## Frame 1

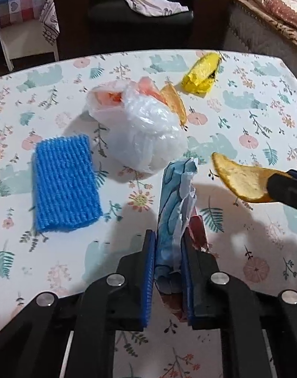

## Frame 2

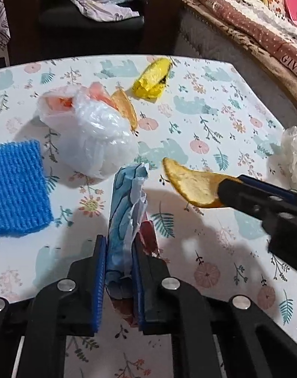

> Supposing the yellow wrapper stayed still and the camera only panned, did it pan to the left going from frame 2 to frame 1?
yes
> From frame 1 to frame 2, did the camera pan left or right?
right
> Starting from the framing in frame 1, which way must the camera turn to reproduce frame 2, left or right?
right
